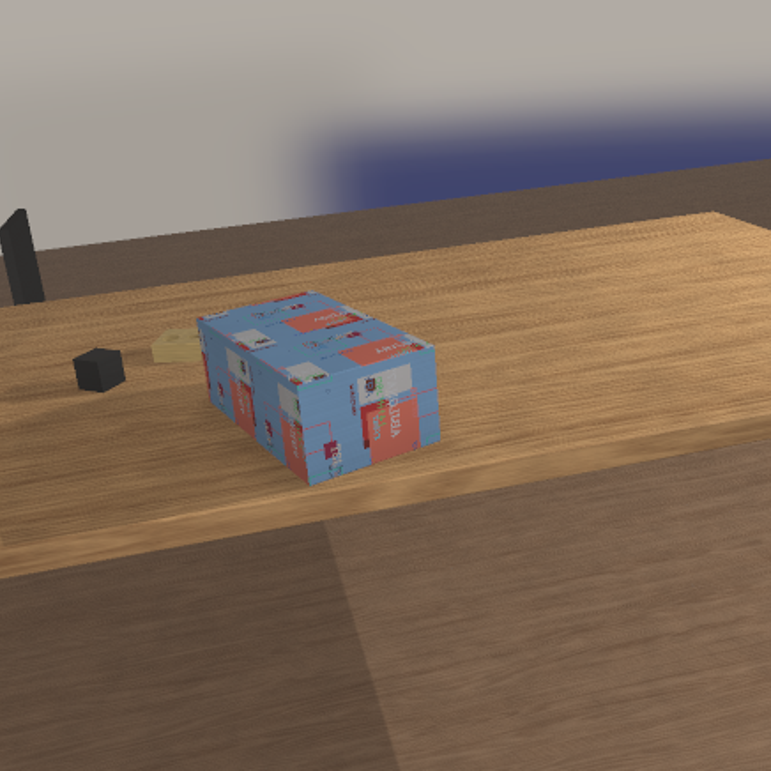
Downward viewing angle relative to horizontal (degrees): 22
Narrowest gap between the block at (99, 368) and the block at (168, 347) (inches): 2.4
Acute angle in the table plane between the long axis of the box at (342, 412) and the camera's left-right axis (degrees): 59
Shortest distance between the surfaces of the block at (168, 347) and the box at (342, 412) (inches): 5.1
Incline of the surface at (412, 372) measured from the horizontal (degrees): 90
